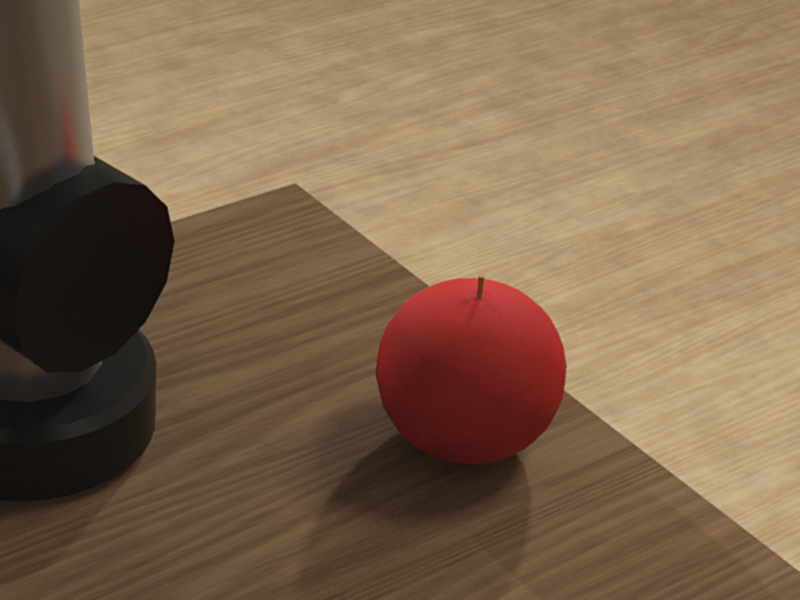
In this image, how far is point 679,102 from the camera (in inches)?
115.98

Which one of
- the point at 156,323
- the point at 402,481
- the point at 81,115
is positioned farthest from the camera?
the point at 156,323

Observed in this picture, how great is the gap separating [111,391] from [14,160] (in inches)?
4.53

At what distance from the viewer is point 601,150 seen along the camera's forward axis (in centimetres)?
282.0

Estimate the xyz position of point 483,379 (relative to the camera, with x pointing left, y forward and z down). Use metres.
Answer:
(-0.032, 0.856, 0.031)

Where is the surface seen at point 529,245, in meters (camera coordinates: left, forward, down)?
(-0.153, 2.614, -0.064)

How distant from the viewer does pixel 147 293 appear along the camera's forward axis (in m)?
0.852

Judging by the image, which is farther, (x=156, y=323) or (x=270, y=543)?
(x=156, y=323)

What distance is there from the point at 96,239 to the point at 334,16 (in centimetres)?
230.2

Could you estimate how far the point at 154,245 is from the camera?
84.3 centimetres

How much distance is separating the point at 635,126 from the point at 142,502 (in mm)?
2080

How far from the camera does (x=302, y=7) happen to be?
3.103 m

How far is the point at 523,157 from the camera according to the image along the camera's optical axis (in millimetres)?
2790

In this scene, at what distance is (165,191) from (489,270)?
409mm

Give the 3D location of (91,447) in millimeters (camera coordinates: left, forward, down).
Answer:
(119, 853, 57)

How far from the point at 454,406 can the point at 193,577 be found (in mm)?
120

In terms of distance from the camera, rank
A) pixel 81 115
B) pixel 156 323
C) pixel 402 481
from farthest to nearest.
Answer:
pixel 156 323 > pixel 402 481 > pixel 81 115

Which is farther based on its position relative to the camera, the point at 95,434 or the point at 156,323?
the point at 156,323

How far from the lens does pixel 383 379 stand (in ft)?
2.884

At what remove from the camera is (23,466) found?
2.773 ft

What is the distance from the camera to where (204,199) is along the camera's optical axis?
8.689ft

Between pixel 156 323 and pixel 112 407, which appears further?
pixel 156 323

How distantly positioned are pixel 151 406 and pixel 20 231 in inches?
4.50
